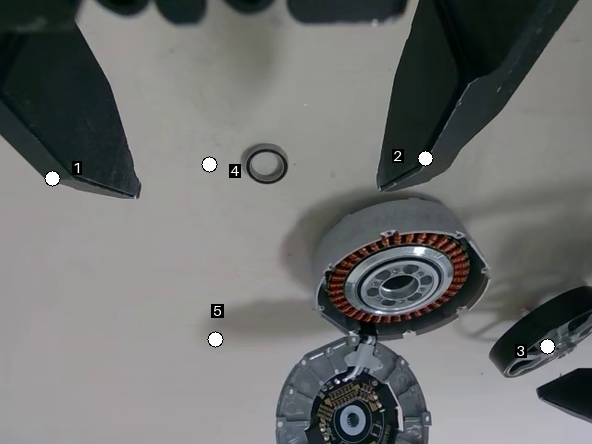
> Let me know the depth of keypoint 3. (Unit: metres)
0.236
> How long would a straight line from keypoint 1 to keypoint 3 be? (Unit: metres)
0.282
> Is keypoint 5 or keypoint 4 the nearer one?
keypoint 4
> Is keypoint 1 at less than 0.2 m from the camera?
yes
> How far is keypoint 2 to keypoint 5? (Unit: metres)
0.222
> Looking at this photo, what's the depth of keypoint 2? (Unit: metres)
0.075
